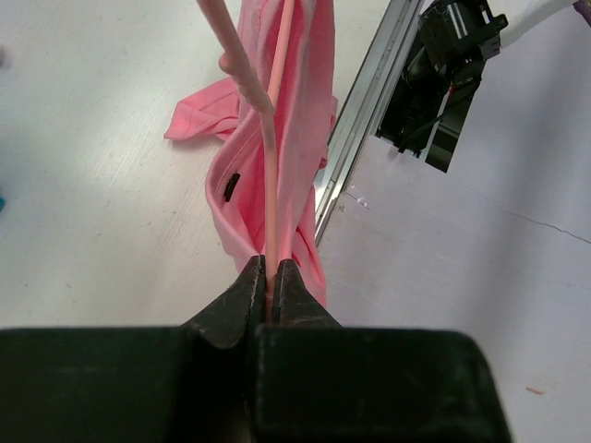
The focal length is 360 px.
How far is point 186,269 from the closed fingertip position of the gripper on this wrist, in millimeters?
311

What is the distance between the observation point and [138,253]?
430mm

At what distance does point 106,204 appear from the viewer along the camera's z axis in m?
0.43

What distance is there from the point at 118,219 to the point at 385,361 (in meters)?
0.45

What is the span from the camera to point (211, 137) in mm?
463

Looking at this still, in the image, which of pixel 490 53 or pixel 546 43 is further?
pixel 546 43

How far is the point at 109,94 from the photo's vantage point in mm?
452

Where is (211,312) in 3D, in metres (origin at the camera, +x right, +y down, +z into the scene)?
(-0.019, 0.022, 0.089)

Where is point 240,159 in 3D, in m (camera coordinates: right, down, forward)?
(-0.026, -0.035, 0.194)

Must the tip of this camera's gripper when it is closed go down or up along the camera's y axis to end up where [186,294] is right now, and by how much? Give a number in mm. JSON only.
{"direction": "down", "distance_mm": 66}

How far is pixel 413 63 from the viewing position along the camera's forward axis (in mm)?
474

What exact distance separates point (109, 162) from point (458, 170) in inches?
18.27

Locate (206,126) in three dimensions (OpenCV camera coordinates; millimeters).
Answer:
(-101, -120, 444)

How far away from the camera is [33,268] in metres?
0.41

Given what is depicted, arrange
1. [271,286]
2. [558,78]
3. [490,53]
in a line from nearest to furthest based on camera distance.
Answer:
1. [271,286]
2. [490,53]
3. [558,78]

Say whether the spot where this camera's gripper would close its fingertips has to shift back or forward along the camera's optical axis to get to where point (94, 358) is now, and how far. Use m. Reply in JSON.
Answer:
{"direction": "back", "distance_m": 0.116}

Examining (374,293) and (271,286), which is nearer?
(271,286)

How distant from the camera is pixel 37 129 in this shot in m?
0.43

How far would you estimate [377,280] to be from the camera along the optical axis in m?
0.47

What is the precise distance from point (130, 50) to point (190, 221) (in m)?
0.24

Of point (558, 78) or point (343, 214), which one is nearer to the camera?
point (343, 214)

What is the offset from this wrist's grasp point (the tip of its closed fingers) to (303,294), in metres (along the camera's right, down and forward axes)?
(0.009, 0.003, -0.047)

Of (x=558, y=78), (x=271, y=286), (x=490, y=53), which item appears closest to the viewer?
(x=271, y=286)

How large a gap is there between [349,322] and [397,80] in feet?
1.11

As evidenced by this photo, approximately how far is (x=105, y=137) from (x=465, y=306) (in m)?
0.51

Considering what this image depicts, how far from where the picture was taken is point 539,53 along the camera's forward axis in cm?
55.5

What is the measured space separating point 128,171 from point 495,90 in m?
0.53
